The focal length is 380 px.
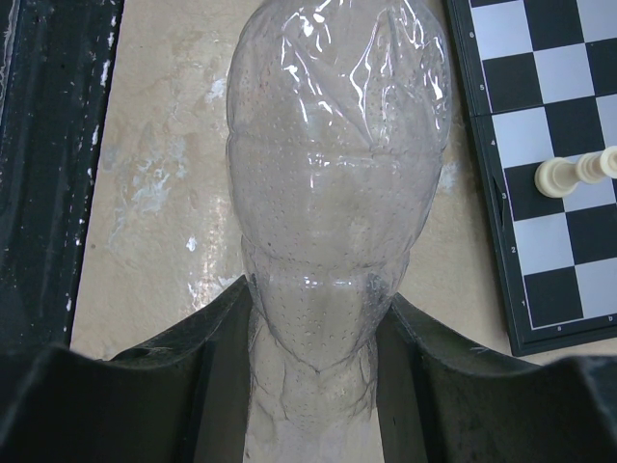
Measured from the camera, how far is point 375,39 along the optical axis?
0.076 metres

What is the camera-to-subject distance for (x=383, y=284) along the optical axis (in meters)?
0.091

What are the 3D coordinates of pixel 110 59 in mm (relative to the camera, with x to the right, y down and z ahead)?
(-140, -121, 255)

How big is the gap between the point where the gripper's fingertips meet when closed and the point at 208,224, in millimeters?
133

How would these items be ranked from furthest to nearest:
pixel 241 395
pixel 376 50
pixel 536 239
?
1. pixel 536 239
2. pixel 241 395
3. pixel 376 50

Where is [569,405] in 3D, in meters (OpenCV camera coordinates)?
(0.023, 0.016, 0.035)

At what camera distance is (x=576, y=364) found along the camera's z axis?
3.4 cm

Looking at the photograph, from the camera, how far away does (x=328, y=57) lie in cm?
7.5

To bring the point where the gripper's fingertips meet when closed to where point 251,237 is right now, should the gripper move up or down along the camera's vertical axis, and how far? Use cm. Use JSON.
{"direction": "up", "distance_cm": 1.8}

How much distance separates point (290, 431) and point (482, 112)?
8.90 inches

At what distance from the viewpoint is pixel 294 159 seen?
0.256 feet

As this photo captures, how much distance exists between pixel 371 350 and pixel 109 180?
0.749ft

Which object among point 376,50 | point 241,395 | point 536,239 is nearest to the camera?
point 376,50

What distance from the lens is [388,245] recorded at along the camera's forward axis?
0.086 m

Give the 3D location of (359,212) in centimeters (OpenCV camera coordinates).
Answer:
(0.9, -0.5, 8.1)

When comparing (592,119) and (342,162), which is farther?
(592,119)

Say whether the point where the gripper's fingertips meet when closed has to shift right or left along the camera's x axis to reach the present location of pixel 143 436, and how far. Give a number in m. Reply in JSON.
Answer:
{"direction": "left", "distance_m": 0.024}

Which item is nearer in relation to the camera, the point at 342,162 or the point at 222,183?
the point at 342,162

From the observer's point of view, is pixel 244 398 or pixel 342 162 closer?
pixel 342 162

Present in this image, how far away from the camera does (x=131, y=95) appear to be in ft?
0.845

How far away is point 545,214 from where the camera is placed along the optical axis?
245mm

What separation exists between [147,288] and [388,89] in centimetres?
23.0

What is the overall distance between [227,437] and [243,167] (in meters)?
0.066

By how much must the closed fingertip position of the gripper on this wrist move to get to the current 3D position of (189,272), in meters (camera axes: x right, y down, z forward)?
(-0.085, 0.006, 0.108)

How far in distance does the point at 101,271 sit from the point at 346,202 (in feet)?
0.767

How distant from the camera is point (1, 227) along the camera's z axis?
248 millimetres

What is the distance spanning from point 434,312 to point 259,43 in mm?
227
